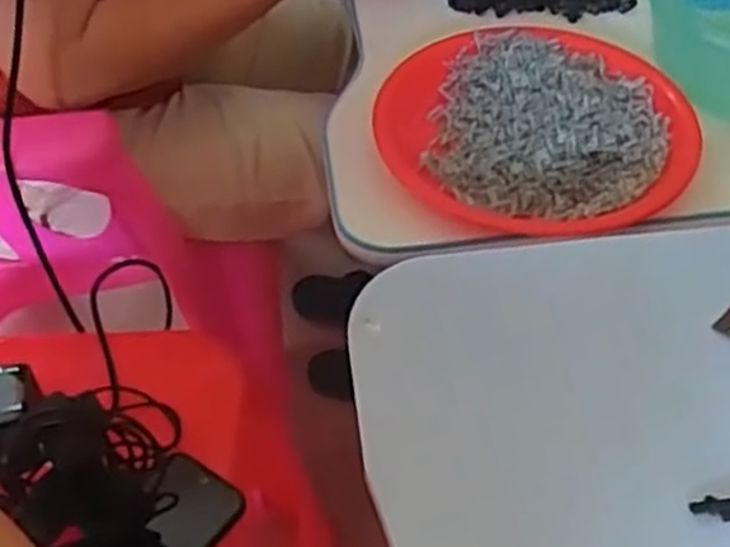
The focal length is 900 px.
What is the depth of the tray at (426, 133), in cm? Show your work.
Endpoints: (373, 131), (702, 133)
Actual span: about 23.8 cm
Apparent span = sqrt((702 - 373)^2 + (133 - 131)^2) = 329 px
Distance = focal length * actual span / apparent span = 900 * 23.8 / 329 = 65.1 cm
